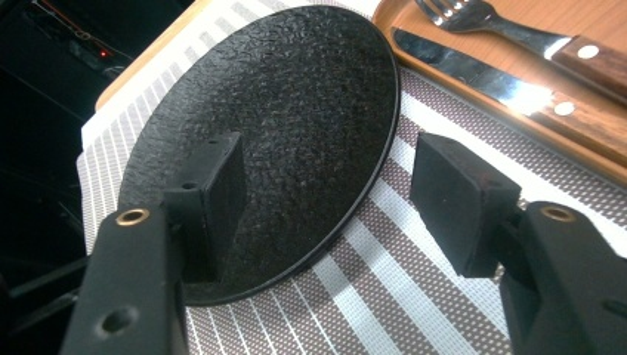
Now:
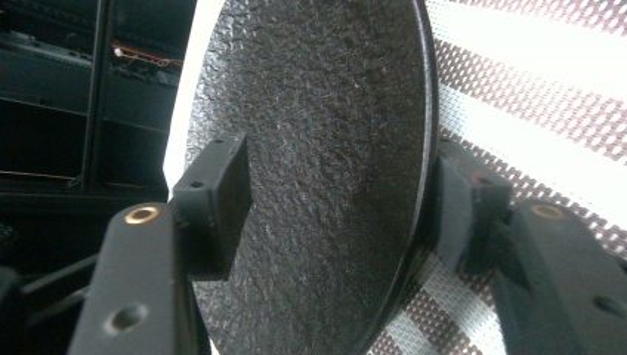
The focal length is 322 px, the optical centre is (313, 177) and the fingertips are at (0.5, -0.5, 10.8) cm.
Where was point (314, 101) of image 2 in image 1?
[303, 114]
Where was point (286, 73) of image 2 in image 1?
[283, 90]
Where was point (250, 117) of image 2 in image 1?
[236, 110]
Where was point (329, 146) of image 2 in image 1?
[307, 143]
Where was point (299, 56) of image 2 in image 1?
[299, 84]
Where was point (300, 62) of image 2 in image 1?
[299, 88]
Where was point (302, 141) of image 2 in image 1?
[283, 137]
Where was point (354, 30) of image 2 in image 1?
[350, 82]
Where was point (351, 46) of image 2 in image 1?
[345, 90]
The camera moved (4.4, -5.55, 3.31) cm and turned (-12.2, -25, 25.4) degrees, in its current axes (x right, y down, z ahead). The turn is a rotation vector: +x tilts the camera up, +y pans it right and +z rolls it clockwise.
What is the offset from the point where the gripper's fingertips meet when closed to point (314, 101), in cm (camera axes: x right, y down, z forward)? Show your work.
Match in image 1: (303, 114)
Lens distortion: small
Without the rotation = (303, 114) rotated by (12.2, 25, -25.4) degrees = (403, 11)
Parallax in y = 11 - 101 = -90 px
Pixels from centre = 11 - 177 = -166 px
Depth = (focal length * move down - pixels from centre * move ahead) / parallax = (322 * (-5.55) - (-166) * 3.31) / (-90) = (-1787.1 - (-549.46)) / (-90) = -1237.64 / (-90) = 13.8 cm
Right of the camera = (x - centre x) * depth / focal length = (314 - 313) * 13.8 / 322 = 0.0 cm
Down from the camera = (y - centre y) * depth / focal length = (101 - 177) * 13.8 / 322 = -3.3 cm
Offset = (right, down, depth) - fingertips = (0.0, -3.3, 13.8) - (0.5, -0.5, 10.8) = (-0.5, -2.8, 3.0) cm
Would the fingertips close on that exact spot? no
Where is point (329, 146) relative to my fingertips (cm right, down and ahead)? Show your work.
Match in image 1: (307, 143)
Lens distortion: small
Without the rotation = (307, 143) rotated by (12.2, 25, -25.4) degrees = (421, 39)
Parallax in y = 39 - 146 = -107 px
Pixels from centre = 39 - 177 = -138 px
Depth = (focal length * move down - pixels from centre * move ahead) / parallax = (322 * (-5.55) - (-138) * 3.31) / (-107) = (-1787.1 - (-456.78)) / (-107) = -1330.32 / (-107) = 12.4 cm
Right of the camera = (x - centre x) * depth / focal length = (329 - 313) * 12.4 / 322 = 0.6 cm
Down from the camera = (y - centre y) * depth / focal length = (146 - 177) * 12.4 / 322 = -1.2 cm
Offset = (right, down, depth) - fingertips = (0.6, -1.2, 12.4) - (0.5, -0.5, 10.8) = (0.1, -0.7, 1.6) cm
Would the fingertips close on that exact spot? no
